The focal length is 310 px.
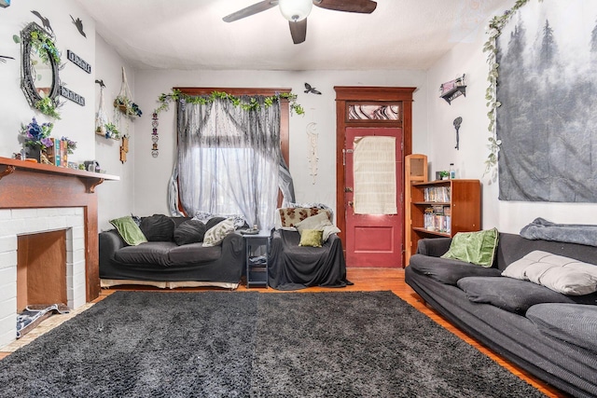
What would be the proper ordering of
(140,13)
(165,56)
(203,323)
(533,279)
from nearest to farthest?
(533,279) < (203,323) < (140,13) < (165,56)

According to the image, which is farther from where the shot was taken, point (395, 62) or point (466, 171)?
point (395, 62)

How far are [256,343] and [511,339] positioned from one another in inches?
62.1

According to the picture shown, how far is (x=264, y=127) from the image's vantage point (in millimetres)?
4555

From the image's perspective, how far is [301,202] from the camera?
4.66 m

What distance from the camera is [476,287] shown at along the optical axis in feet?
7.07

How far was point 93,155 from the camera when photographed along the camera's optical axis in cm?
333

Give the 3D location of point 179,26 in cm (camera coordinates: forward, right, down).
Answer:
(346, -133, -193)

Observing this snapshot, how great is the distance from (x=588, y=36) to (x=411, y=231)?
2.68m

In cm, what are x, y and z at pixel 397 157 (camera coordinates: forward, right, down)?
(468, 150, -63)

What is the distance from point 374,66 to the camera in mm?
4578

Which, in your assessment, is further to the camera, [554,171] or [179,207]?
[179,207]

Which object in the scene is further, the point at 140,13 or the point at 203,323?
the point at 140,13

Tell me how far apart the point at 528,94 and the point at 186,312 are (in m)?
3.52

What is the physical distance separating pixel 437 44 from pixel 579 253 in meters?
2.99

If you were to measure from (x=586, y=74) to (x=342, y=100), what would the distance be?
290 centimetres

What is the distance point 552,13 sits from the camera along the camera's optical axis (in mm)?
2447

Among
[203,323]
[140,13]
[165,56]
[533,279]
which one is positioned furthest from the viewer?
[165,56]

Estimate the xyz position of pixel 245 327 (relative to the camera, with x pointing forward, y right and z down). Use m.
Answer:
(2.40, -0.41, 1.00)

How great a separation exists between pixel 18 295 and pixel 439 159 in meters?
4.96

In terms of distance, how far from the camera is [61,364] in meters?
1.84

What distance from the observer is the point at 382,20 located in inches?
132

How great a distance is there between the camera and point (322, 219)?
412 centimetres
